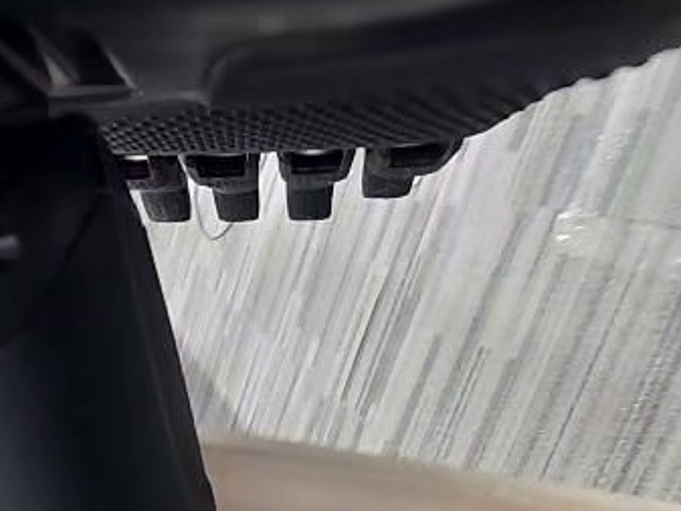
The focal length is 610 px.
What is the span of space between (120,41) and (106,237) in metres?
0.018

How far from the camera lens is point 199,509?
70 mm

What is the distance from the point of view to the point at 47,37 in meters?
0.050

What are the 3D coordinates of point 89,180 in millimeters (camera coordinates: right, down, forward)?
(-24, -7, 57)

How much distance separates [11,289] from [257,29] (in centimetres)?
3.0

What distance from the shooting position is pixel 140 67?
0.179 ft

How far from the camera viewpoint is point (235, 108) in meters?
0.064

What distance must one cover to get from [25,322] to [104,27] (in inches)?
1.00

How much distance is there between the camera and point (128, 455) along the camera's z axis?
0.058m

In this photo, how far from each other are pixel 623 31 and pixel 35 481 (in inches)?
2.53

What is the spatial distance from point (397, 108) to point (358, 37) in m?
0.015

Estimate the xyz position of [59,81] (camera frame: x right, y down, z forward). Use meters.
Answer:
(-0.025, -0.016, 0.053)

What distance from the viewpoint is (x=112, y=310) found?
0.056 meters

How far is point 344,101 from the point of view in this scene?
65 millimetres

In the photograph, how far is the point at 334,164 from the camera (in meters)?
0.113

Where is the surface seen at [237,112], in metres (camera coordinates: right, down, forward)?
(-0.011, -0.015, 0.065)

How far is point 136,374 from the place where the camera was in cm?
5.9
